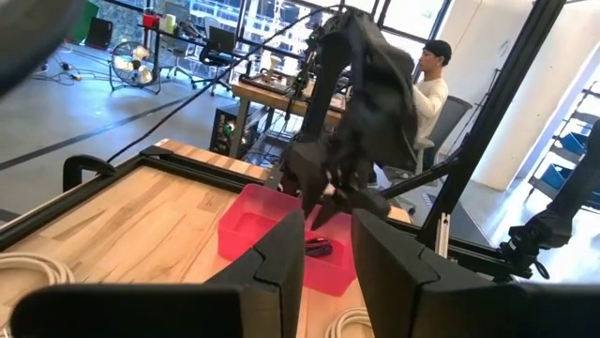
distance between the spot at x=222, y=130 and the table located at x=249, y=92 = 2.7 ft
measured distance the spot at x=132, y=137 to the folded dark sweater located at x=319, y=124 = not in frame
